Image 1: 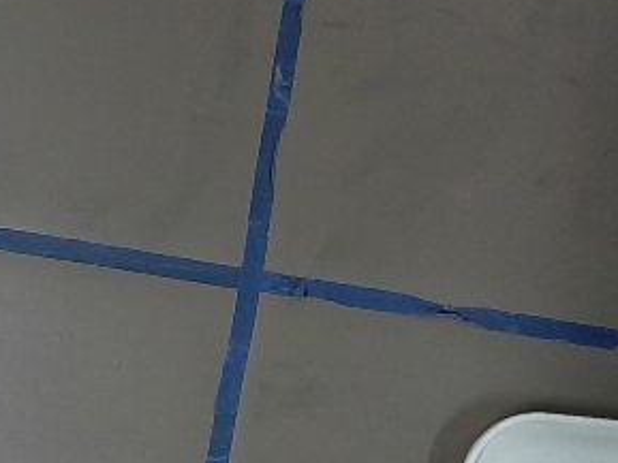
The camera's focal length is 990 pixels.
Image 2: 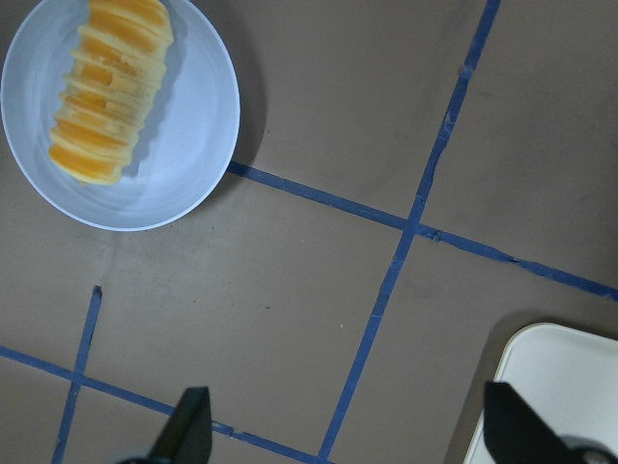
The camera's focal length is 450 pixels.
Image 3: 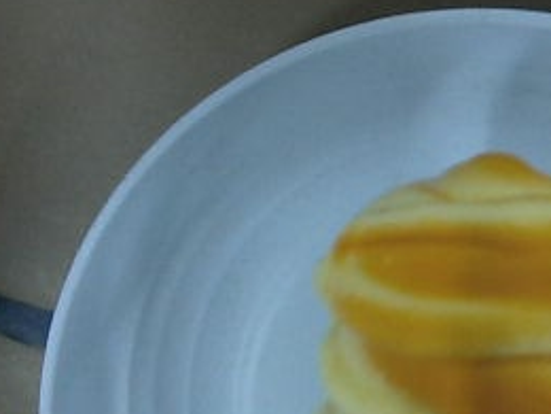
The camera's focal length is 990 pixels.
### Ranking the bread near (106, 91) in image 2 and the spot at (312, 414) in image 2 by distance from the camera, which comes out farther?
the spot at (312, 414) in image 2

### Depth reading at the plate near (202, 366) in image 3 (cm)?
around 24.4 centimeters

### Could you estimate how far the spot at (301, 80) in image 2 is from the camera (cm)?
around 36.6 centimeters

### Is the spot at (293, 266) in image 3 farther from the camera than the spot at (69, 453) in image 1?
no

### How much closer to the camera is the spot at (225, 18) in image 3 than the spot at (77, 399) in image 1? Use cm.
20.9 centimeters

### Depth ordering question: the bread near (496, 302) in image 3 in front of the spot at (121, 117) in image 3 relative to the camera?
yes

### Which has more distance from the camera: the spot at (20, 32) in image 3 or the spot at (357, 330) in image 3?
the spot at (20, 32) in image 3

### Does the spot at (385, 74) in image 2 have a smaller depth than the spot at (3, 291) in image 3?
no

